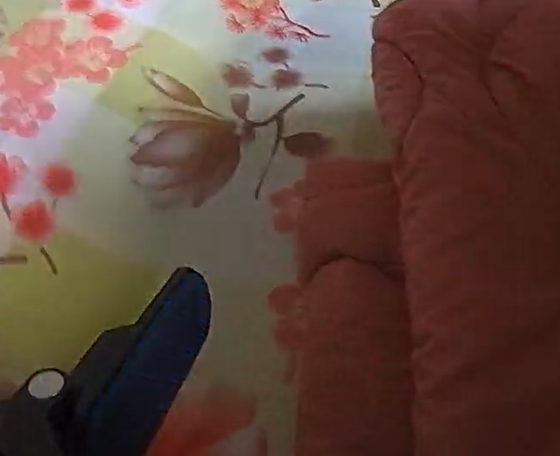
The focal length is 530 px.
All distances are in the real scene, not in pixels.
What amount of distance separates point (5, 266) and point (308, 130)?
0.14 meters

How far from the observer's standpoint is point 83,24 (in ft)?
0.78

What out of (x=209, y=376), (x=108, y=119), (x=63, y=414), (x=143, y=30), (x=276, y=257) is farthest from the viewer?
(x=143, y=30)

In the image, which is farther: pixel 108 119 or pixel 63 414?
pixel 108 119

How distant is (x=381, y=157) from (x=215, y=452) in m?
0.13

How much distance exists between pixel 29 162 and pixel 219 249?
0.276 feet

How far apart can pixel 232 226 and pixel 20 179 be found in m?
0.09

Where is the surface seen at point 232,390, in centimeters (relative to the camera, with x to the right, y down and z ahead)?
(-1.6, 5.0, 15.9)

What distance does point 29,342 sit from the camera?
0.16 m

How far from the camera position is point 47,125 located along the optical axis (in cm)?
20.5

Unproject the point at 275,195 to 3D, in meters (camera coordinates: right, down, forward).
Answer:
(-0.002, -0.012, 0.203)

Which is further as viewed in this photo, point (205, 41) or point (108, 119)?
point (205, 41)

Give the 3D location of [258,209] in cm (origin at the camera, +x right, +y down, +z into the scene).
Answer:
(-0.8, -0.7, 20.0)

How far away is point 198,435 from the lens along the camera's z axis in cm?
15.2

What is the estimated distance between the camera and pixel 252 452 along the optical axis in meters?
0.15

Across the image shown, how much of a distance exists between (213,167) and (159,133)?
0.096 ft

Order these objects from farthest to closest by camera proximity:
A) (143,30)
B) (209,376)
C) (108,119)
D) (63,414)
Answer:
(143,30) → (108,119) → (209,376) → (63,414)

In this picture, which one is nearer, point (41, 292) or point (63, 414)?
point (63, 414)

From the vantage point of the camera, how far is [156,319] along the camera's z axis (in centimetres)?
10.4

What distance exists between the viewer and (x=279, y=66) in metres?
0.25

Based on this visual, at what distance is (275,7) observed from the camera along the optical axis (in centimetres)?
28.5

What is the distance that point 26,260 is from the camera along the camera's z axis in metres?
0.18

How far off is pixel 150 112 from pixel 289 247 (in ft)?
0.29
